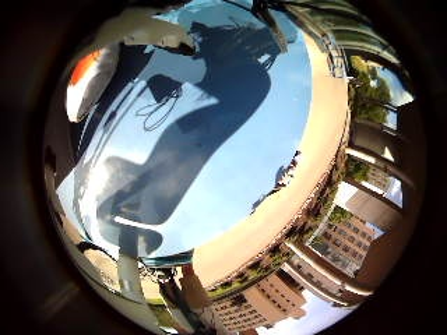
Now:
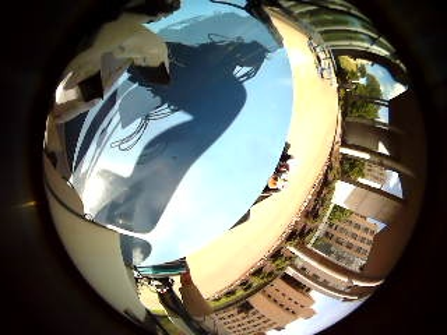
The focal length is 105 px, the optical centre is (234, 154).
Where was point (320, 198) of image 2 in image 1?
[323, 198]
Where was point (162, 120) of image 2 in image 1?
[185, 102]
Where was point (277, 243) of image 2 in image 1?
[276, 238]
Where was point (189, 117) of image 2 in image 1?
[213, 101]
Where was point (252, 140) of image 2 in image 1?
[272, 131]
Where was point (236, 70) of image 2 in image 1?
[260, 56]
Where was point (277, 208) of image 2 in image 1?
[280, 203]
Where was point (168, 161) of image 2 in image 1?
[189, 148]
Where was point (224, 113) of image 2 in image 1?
[248, 102]
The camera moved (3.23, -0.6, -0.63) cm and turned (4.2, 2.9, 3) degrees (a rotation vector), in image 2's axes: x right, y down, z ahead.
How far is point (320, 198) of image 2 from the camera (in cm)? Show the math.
In image 1: (323, 198)
Lens distortion: too large to triangulate
Depth: about 395.0 cm
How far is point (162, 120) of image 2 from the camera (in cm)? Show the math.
In image 1: (185, 102)
Lens distortion: too large to triangulate
Depth: about 14.4 cm
